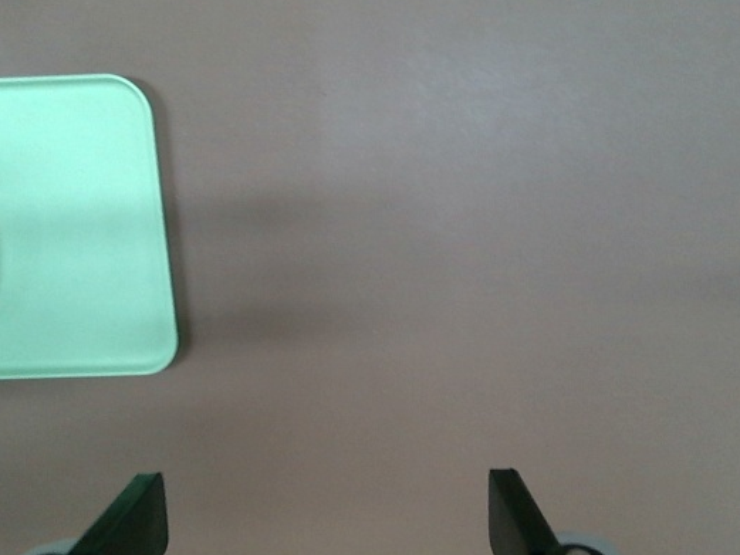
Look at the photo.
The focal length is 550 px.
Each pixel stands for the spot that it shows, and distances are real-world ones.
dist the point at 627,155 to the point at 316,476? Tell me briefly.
Around 41.6 cm, point to point.
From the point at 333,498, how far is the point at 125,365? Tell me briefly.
Around 24.2 cm, point to point.
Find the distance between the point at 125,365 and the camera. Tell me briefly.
51.4 cm or so.
